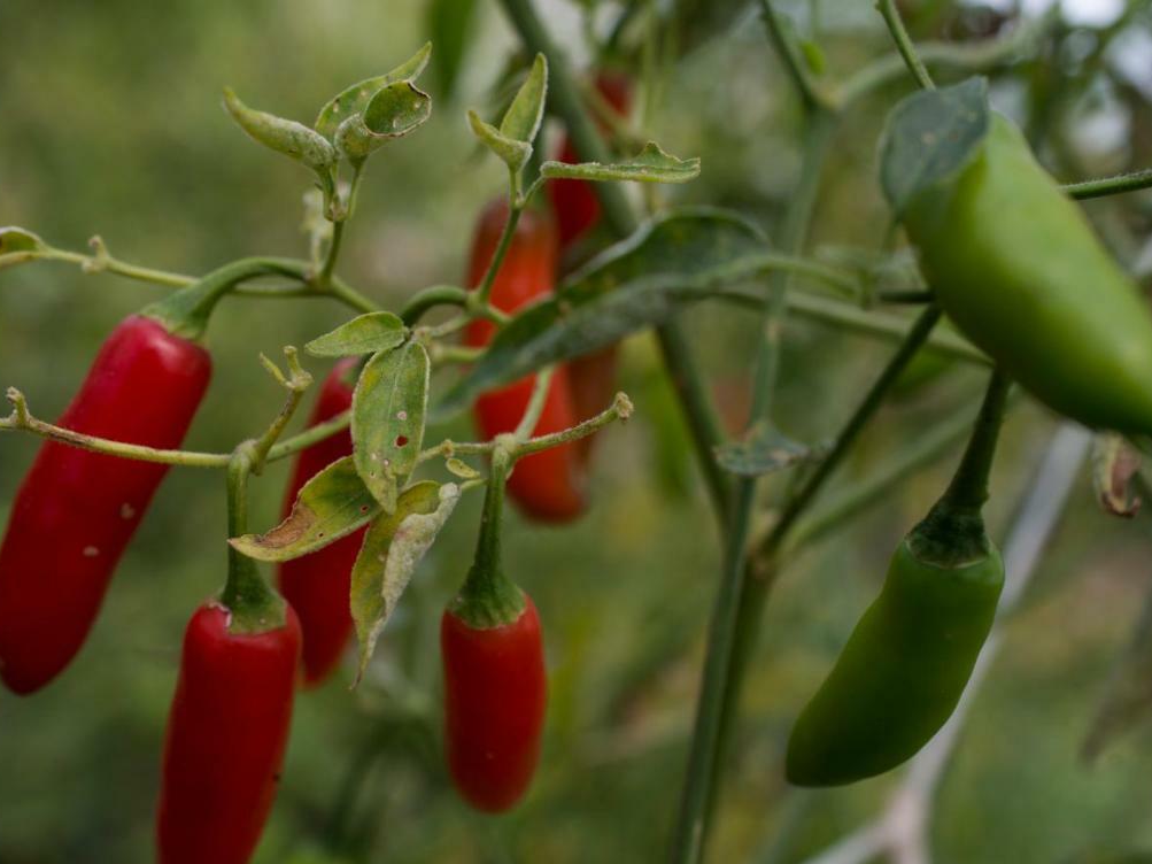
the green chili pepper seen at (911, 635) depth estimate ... 25 cm
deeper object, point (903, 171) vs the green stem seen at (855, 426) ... the green stem seen at (855, 426)
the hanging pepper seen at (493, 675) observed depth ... 28 cm
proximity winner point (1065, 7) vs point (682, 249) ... point (682, 249)
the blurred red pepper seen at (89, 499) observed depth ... 28 cm
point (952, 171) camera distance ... 21 cm
